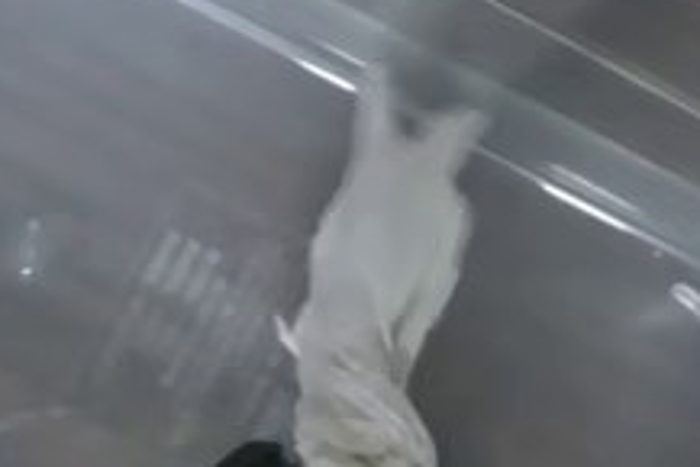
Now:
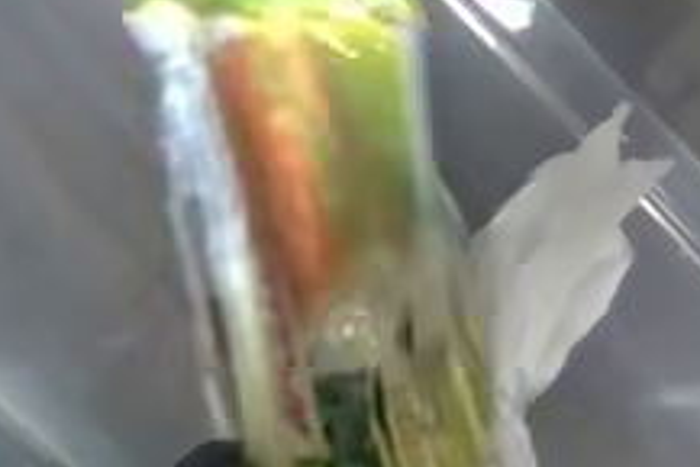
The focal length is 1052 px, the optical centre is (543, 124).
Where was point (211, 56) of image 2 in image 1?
moved
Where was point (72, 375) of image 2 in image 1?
out of view
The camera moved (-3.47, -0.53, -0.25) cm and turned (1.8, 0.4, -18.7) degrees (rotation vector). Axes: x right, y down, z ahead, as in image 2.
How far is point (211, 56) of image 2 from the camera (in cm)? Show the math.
In image 1: it moved, so can't triangulate
Depth by eye ≈ 17.6 cm
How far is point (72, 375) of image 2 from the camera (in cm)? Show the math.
In image 1: out of view, so can't triangulate
Depth by eye ≈ 18.7 cm
